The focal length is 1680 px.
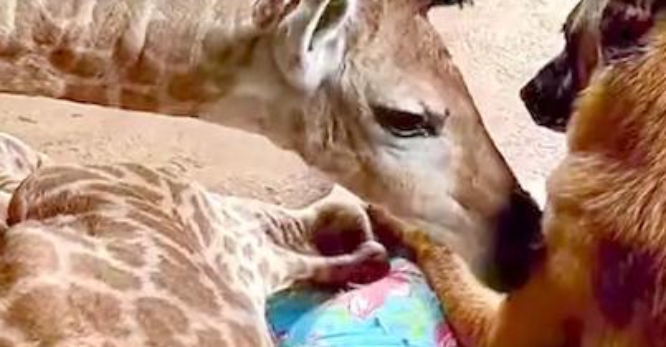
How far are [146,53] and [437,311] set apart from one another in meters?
0.53

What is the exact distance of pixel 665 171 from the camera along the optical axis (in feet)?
6.19

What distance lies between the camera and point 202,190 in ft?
7.29

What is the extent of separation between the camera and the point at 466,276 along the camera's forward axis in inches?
90.2

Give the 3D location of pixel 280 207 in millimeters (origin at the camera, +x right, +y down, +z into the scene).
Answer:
(-82, 52, 2599)

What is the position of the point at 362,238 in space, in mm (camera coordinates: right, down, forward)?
(44, 96, 2472)

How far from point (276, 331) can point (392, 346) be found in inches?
7.7

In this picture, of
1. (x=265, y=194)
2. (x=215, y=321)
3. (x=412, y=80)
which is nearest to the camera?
(x=215, y=321)

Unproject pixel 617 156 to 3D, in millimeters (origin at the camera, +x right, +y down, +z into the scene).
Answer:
(332, -20, 1949)

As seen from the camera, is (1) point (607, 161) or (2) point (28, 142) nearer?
(1) point (607, 161)

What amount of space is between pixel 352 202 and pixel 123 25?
455 mm

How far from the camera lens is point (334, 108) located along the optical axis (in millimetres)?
2244

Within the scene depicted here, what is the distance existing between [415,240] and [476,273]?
0.59 ft

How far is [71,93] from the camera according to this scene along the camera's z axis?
2.32 m

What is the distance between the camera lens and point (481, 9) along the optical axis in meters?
3.43

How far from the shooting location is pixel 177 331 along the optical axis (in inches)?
71.1

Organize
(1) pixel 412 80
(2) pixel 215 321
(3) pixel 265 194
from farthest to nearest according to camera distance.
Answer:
(3) pixel 265 194, (1) pixel 412 80, (2) pixel 215 321

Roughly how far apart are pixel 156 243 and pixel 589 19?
1.95ft

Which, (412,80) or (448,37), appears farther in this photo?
(448,37)

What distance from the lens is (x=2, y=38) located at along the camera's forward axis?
2.27 meters

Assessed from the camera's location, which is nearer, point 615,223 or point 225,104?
point 615,223

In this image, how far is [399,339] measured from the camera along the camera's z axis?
224cm

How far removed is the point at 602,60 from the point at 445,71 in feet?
0.96
